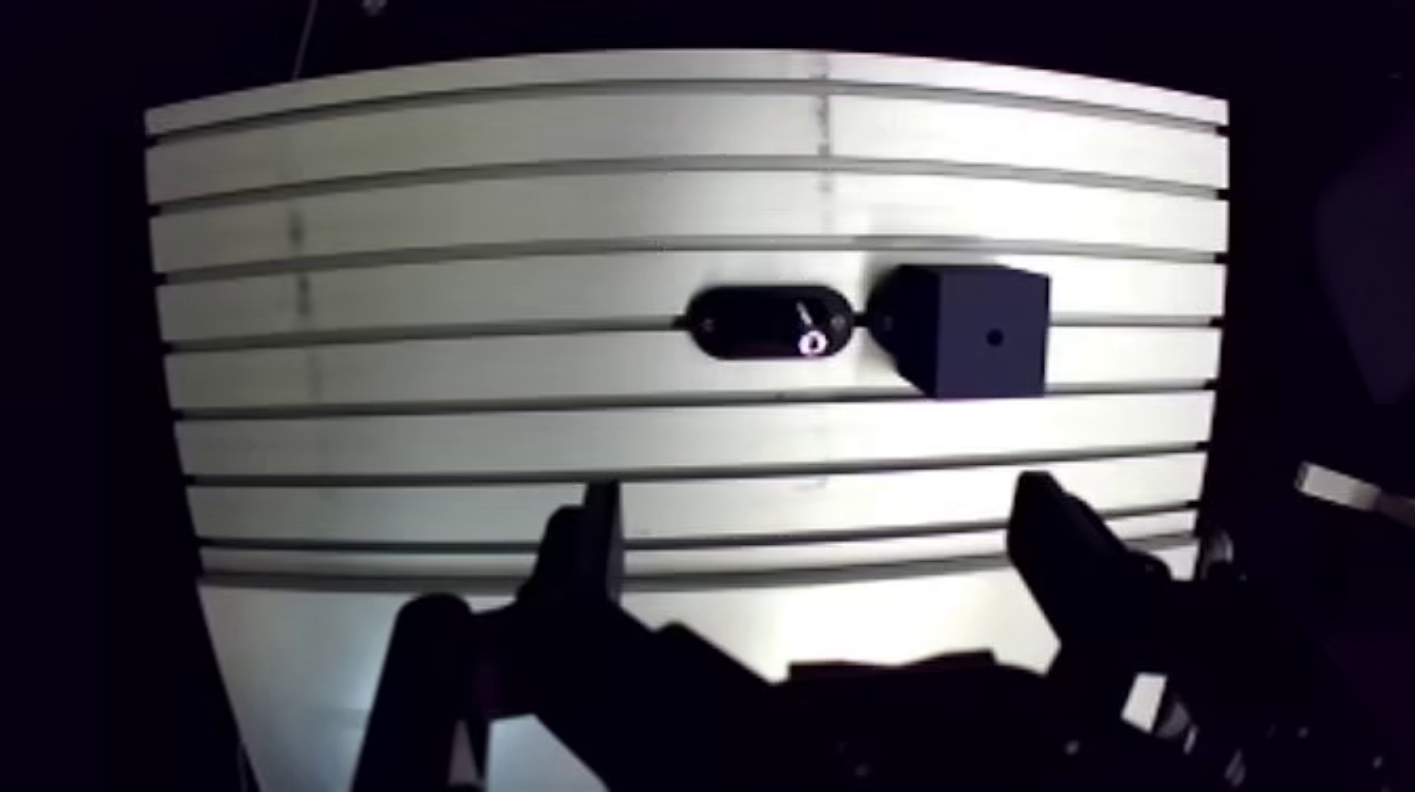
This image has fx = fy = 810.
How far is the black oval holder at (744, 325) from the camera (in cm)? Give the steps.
Physical size ≈ 4.7 cm
Opposite edges: (767, 285), (767, 359)
Size in pixels = 359 - 285 = 74 px
Distance from the camera = focal length · physical size / size in pixels = 810 · 4.7 / 74 = 51.4 cm
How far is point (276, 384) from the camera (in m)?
0.507
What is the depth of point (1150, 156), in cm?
49.3
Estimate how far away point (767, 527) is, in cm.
54.6
